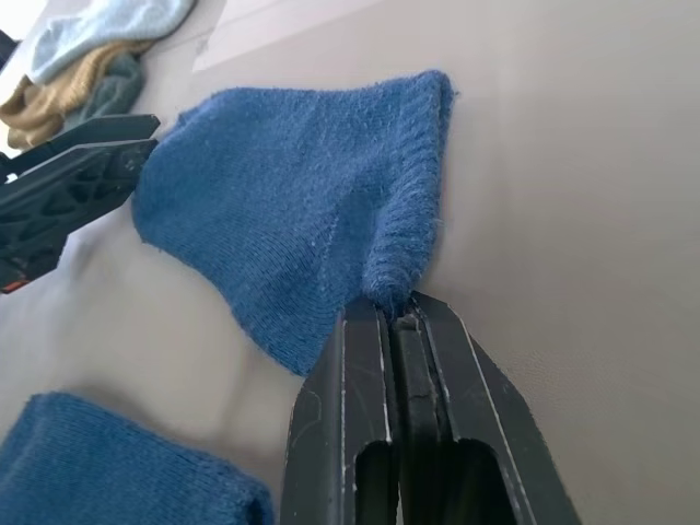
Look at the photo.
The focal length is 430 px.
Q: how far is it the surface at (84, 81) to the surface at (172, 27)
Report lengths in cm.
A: They're about 6.5 cm apart.
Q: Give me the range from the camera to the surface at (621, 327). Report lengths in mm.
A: Depth: 82 mm.
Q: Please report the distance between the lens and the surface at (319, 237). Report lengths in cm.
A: About 11.5 cm.
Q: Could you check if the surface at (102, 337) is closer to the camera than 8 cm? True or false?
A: false
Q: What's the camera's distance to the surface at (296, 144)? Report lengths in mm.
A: I'd estimate 141 mm.
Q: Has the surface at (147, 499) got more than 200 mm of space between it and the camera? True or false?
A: false
